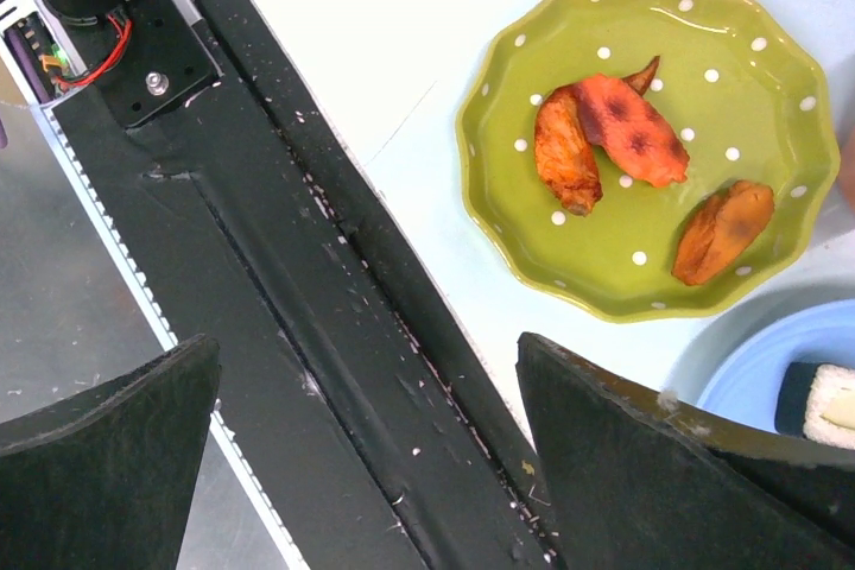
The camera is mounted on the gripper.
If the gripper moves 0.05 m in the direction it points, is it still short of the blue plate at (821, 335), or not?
Yes.
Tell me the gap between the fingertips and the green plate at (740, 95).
I estimate 0.277 m.
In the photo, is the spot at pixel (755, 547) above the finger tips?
No.
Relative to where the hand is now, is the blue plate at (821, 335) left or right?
The answer is right.
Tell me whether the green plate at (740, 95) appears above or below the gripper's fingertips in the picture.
The green plate at (740, 95) appears above the gripper's fingertips in the picture.
